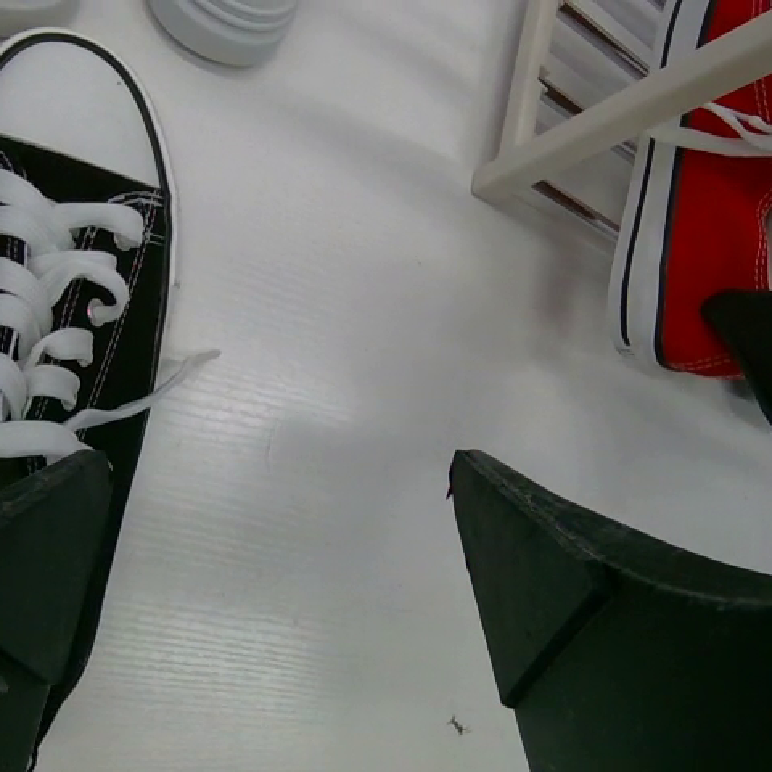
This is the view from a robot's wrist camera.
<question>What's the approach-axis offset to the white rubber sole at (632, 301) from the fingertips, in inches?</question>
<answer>5.7 inches</answer>
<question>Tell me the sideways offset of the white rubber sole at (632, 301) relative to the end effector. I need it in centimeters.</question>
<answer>right 16.6 centimeters</answer>
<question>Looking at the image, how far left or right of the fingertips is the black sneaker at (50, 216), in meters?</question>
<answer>left 0.076 meters</answer>
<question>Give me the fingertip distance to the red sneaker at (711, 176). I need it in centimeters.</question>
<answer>26.9 centimeters</answer>
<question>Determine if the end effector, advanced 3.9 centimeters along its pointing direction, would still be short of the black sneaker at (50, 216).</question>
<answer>yes</answer>
